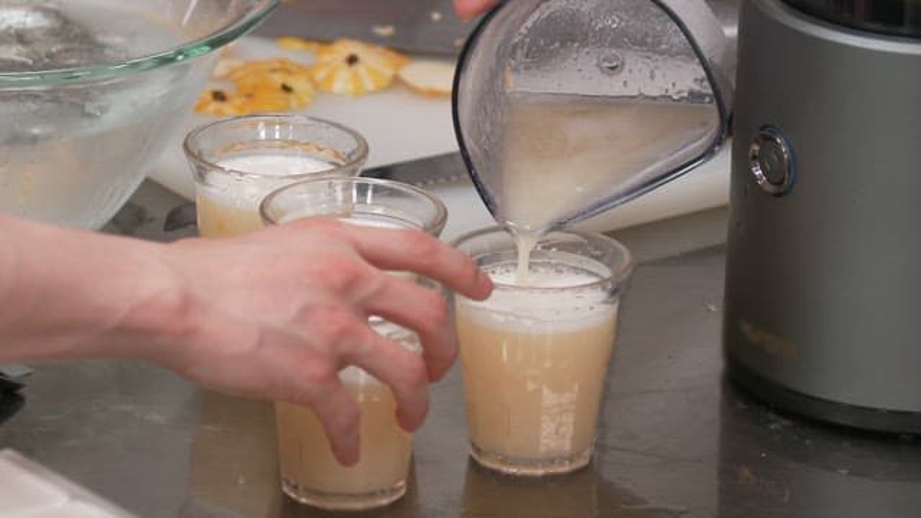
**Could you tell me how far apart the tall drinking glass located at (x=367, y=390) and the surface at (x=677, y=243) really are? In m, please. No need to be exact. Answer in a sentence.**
The real-world distance between the tall drinking glass located at (x=367, y=390) and the surface at (x=677, y=243) is approximately 0.3 m.

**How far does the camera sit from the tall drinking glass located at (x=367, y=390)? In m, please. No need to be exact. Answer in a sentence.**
The distance between the camera and the tall drinking glass located at (x=367, y=390) comes out to 1.2 m.

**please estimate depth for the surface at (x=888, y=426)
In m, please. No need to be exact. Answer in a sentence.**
The surface at (x=888, y=426) is at a depth of 1.3 m.

